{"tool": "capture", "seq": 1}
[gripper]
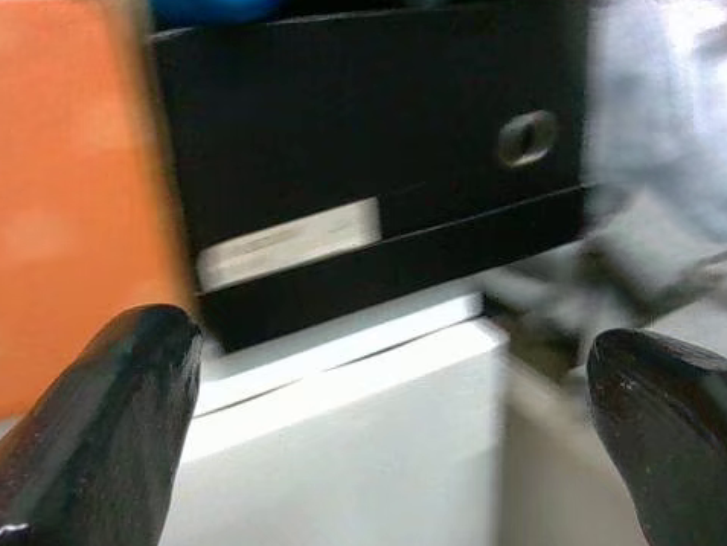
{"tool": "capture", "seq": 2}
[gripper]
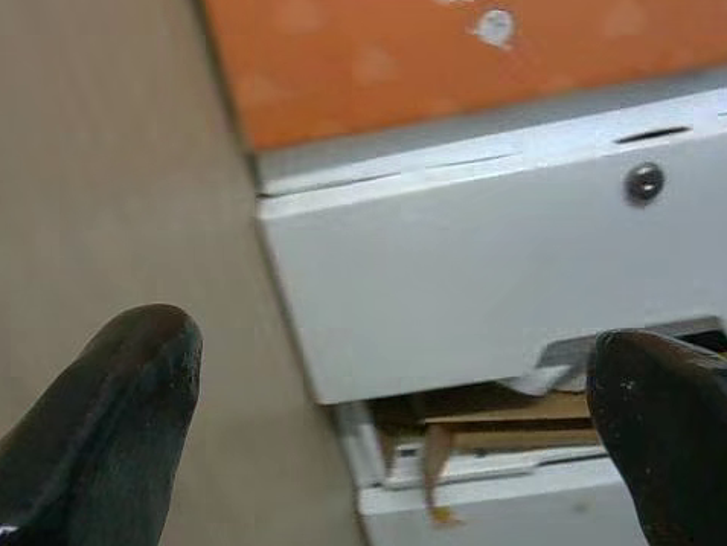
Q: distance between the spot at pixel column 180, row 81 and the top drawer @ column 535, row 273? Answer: 9.2 inches.
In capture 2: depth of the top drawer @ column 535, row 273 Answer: 15.4 inches.
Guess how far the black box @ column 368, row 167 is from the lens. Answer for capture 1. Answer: 10.0 inches.
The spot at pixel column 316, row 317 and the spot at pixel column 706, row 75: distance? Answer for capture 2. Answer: 10.6 inches.
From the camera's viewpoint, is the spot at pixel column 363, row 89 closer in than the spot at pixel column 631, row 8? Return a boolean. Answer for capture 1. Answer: True
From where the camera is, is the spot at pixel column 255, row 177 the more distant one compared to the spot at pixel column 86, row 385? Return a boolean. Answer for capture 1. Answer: True
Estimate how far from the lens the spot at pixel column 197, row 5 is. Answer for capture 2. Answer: 13.0 inches.
